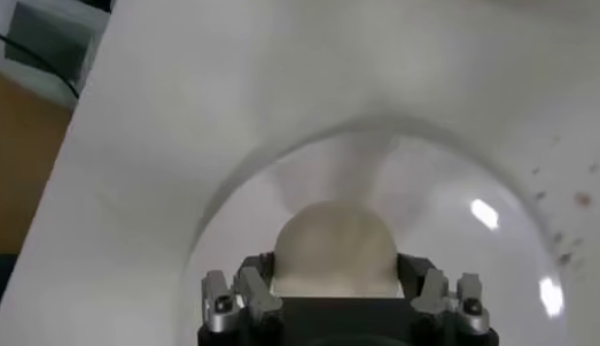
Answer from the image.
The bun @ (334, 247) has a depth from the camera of 23cm.
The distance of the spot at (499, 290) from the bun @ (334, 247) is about 18cm.
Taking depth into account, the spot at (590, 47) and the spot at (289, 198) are 31cm apart.
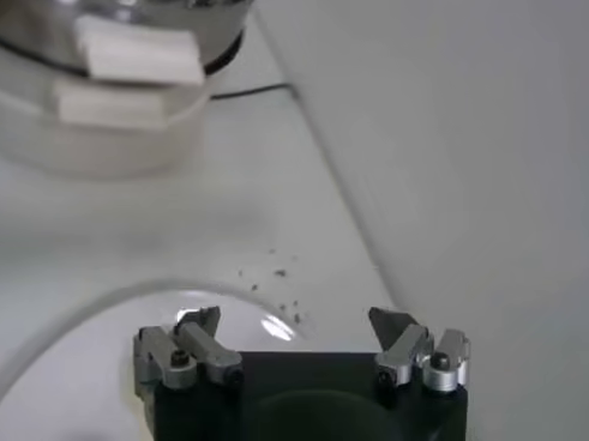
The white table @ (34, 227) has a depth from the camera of 36cm.
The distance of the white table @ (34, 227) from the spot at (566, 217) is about 51cm.
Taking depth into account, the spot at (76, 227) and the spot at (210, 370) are 31cm apart.
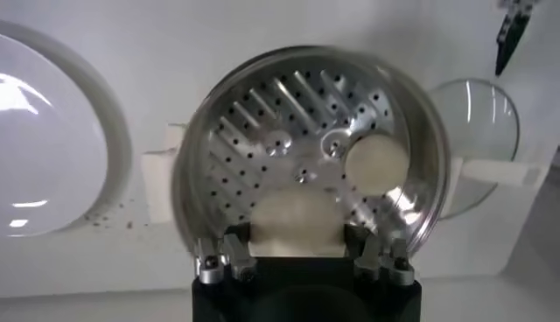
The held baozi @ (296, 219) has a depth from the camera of 23cm.
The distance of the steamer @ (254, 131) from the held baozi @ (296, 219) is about 15cm.
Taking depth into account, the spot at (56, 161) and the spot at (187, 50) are 27cm apart.
